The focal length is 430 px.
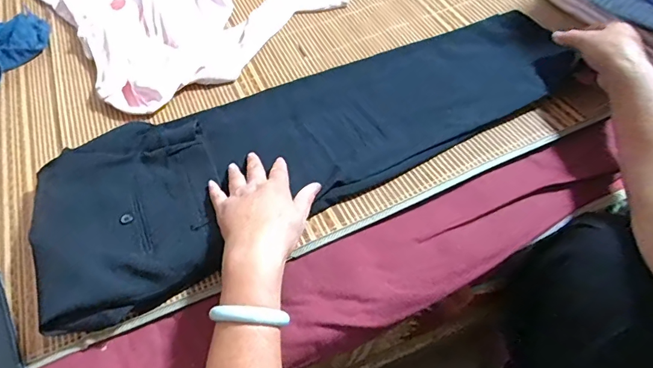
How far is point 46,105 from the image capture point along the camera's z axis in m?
0.611

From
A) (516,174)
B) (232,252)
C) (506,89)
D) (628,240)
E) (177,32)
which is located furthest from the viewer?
(177,32)

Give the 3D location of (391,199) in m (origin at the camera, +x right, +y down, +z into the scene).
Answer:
(0.075, 0.018, 0.525)

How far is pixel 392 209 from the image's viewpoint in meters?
0.520

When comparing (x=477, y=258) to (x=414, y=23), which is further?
(x=414, y=23)

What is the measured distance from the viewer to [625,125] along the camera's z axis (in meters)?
0.524

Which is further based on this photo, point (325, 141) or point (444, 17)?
point (444, 17)

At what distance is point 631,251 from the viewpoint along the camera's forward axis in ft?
1.544

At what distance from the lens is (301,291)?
48.5 centimetres

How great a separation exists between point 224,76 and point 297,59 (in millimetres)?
122

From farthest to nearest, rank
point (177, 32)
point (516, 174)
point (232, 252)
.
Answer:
point (177, 32) → point (516, 174) → point (232, 252)

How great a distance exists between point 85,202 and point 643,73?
65.3 cm

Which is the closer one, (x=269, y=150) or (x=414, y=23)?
(x=269, y=150)

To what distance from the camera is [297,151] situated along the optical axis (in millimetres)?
572

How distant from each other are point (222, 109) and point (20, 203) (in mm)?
295

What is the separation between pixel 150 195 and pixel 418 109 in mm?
378

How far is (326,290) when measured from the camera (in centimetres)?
48.8

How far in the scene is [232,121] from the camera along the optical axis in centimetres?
58.4

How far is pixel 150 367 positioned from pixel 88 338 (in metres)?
0.072

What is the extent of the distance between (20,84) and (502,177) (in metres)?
0.722

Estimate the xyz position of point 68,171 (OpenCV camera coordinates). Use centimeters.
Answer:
(-32.3, -1.6, 50.5)

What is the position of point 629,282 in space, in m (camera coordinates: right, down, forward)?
(0.294, 0.095, 0.462)

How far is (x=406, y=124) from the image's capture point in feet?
1.931
